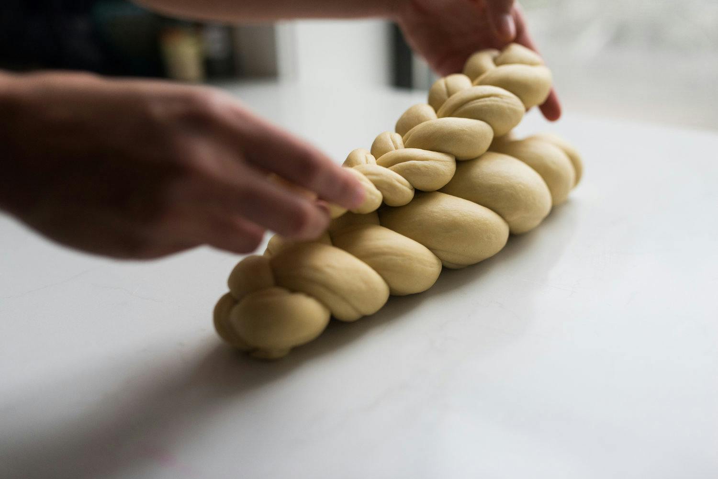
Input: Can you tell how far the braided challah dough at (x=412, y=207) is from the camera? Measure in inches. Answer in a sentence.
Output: Relative to the camera, the braided challah dough at (x=412, y=207) sits at a depth of 21 inches.
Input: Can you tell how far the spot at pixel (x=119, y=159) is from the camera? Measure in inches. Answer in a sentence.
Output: Relative to the camera, the spot at pixel (x=119, y=159) sits at a depth of 16 inches.
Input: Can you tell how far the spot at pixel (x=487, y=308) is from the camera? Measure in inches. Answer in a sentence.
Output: Relative to the camera, the spot at pixel (x=487, y=308) sits at a depth of 21 inches.
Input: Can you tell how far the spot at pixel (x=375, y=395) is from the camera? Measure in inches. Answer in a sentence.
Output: Relative to the camera, the spot at pixel (x=375, y=395) sits at a depth of 18 inches.
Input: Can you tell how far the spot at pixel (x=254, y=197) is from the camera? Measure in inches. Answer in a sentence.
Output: Relative to the camera, the spot at pixel (x=254, y=197) sits at a depth of 17 inches.
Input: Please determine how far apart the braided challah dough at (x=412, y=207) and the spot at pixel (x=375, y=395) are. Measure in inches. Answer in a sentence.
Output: The spot at pixel (x=375, y=395) lies at a distance from the braided challah dough at (x=412, y=207) of about 5 inches.
